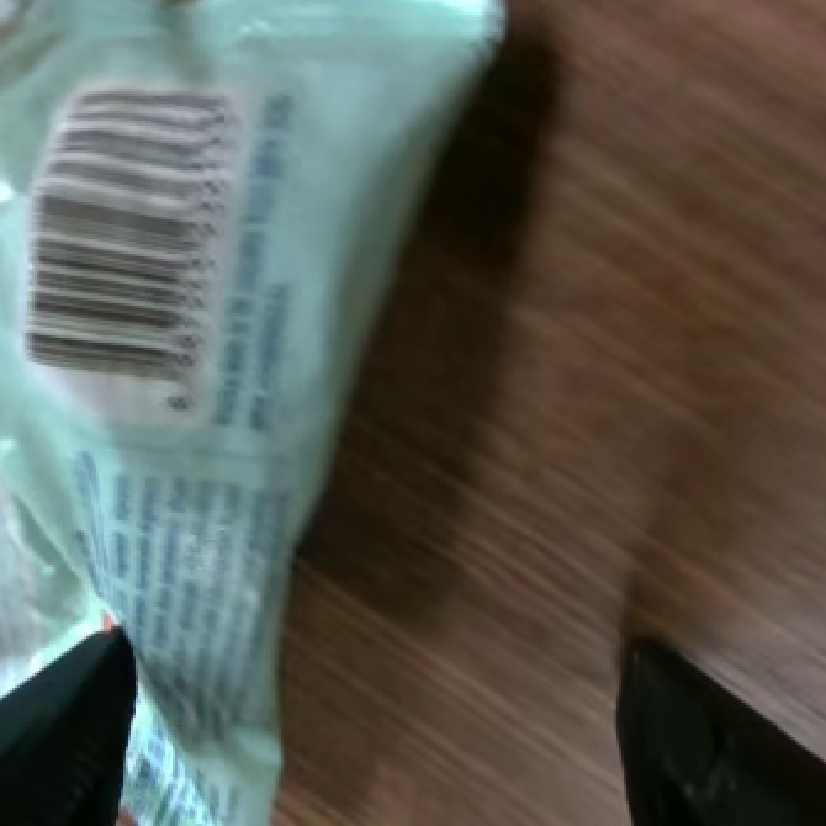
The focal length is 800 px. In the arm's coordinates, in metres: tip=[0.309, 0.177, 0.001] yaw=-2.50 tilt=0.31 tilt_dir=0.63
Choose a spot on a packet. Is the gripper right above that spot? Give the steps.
Packet: pixel (28, 188)
Going straight down, the gripper lands at: (407, 595)
Offset right in the image ≈ -0.026 m
Offset up in the image ≈ 0.057 m
Image right, in the arm's axes = (cos(yaw), sin(yaw)) = (cos(-2.50), sin(-2.50)) = (-0.801, -0.598)
Image up, in the arm's axes = (-sin(yaw), cos(yaw)) = (0.598, -0.801)
Move = offset right · image right + offset up · image up = -0.026 · (-0.801, -0.598) + 0.057 · (0.598, -0.801) = (0.055, -0.030) m
Target = tip + move = (0.309, 0.177) + (0.055, -0.030) = (0.364, 0.147) m
Distance to move = √(0.055² + (-0.030)²) = 0.063 m
Lined up (within 0.02 m)? 0.063 ≥ 0.02, so no
